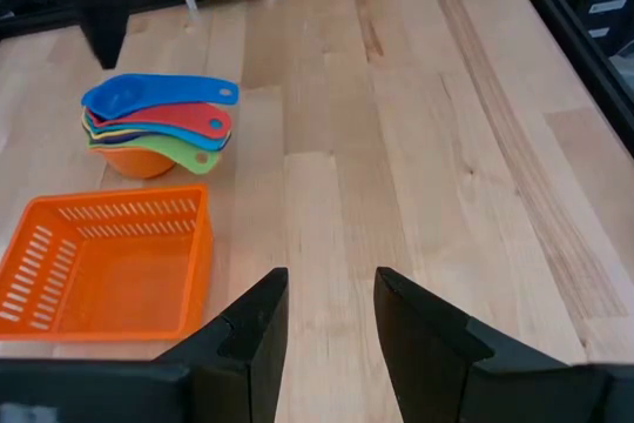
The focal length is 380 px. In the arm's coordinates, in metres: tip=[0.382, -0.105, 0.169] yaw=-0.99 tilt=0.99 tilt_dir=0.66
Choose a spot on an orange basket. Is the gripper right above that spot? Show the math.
Orange basket: pixel (101, 275)
Spot straight below the gripper: (346, 400)
Gap right in the image ~ -0.198 m
Gap up in the image ~ 0.101 m
Image right, in the arm's axes = (cos(yaw), sin(yaw)) = (cos(-0.99), sin(-0.99)) = (0.549, -0.836)
Image up, in the arm's axes = (-sin(yaw), cos(yaw)) = (0.836, 0.549)
Move = gap right * image right + gap up * image up = -0.198 * (0.549, -0.836) + 0.101 * (0.836, 0.549) = (-0.024, 0.221) m
Target = tip + move = (0.382, -0.105) + (-0.024, 0.221) = (0.358, 0.116) m
Distance to move = sqrt((-0.024)**2 + 0.221**2) = 0.222 m
Lined up (within 0.02 m)? 0.222 >= 0.02, so no
